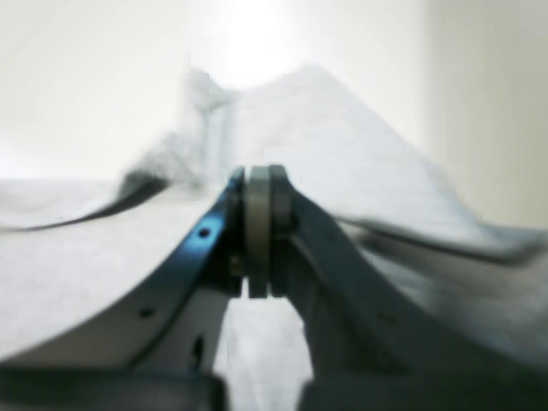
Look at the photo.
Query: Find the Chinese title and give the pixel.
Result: not in view
